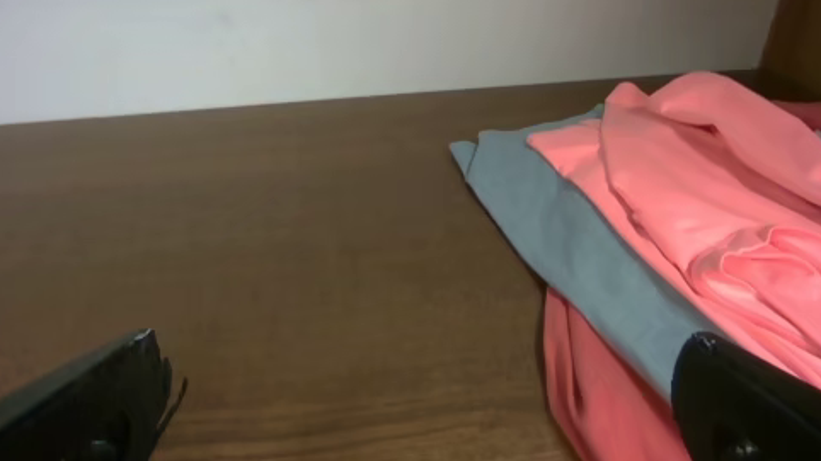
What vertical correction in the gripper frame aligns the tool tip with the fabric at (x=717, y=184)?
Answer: 10.8 centimetres down.
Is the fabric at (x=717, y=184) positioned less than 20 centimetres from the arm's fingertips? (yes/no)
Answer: No.
